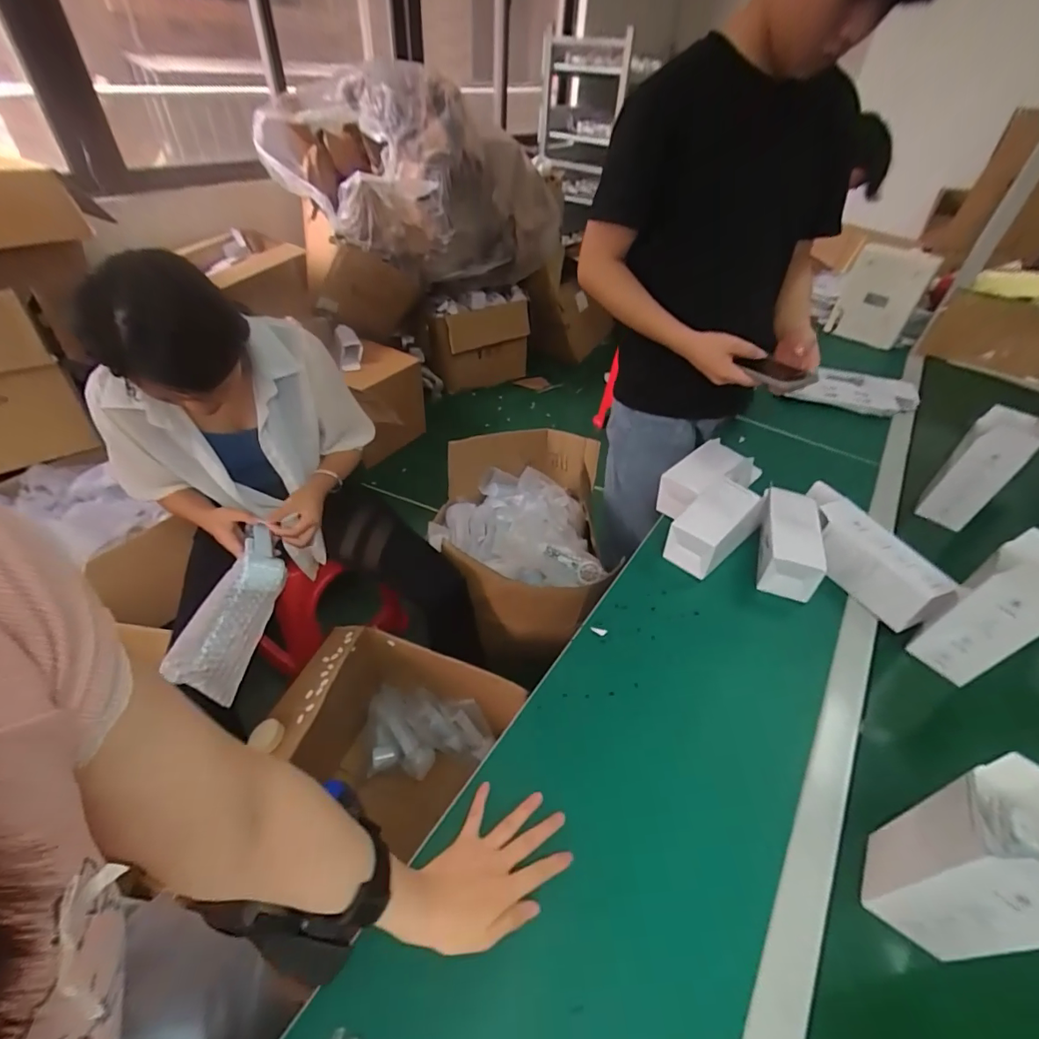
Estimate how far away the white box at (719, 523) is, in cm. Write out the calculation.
Edges: (750, 490), (675, 565)
Real span ≈ 17.3 cm
Span in the image = √((750 − 675)² + (565 − 490)²) = 106 px
Focal length ≈ 490 px
Distance from the camera = focal length × real span ÷ span in the image = 490 × 17.3 ÷ 106 = 80.0 cm
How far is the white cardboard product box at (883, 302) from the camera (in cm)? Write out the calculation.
Edges: (904, 248), (852, 341)
Real span ≈ 31.7 cm
Span in the image = √((904 − 852)² + (341 − 248)²) = 107 px
Distance from the camera = focal length × real span ÷ span in the image = 490 × 31.7 ÷ 107 = 145.2 cm
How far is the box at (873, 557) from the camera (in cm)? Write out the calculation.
Edges: (807, 492), (952, 605)
Real span ≈ 28.4 cm
Span in the image = √((952 − 807)² + (605 − 492)²) = 184 px
Distance from the camera = focal length × real span ÷ span in the image = 490 × 28.4 ÷ 184 = 75.6 cm
